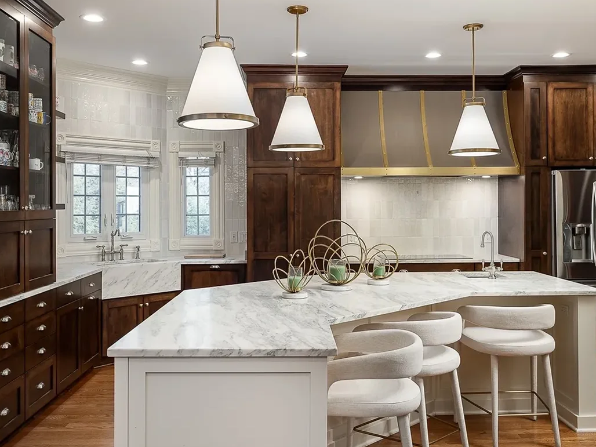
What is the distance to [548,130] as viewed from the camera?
5436 millimetres

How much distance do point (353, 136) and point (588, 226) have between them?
7.75ft

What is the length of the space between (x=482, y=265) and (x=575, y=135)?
154cm

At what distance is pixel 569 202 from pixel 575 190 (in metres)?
0.13

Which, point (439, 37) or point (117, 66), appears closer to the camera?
point (439, 37)

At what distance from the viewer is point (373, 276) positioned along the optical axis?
3662 mm

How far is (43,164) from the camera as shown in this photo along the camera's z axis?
3.84 meters

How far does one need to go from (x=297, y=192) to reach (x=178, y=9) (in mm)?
1996

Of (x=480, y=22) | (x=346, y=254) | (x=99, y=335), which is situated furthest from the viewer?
(x=346, y=254)

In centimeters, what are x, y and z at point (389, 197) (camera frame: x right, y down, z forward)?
(97, -27, 610)

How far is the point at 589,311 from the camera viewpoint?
11.5 ft

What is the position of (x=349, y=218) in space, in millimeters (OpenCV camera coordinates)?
(542, -56, 6087)

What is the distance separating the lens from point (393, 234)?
241 inches

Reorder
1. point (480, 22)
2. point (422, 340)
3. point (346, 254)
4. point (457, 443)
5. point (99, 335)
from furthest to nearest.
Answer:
1. point (346, 254)
2. point (99, 335)
3. point (480, 22)
4. point (457, 443)
5. point (422, 340)

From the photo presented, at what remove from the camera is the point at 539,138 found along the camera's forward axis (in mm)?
5454

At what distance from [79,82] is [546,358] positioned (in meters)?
4.52

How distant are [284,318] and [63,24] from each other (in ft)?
9.70

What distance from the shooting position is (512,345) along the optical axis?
3195 millimetres

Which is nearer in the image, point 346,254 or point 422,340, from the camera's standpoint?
point 422,340

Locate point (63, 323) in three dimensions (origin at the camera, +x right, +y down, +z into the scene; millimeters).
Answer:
(-1675, 712, 4186)

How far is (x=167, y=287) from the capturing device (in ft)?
17.8

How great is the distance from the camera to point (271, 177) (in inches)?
210

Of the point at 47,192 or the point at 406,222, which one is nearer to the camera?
the point at 47,192
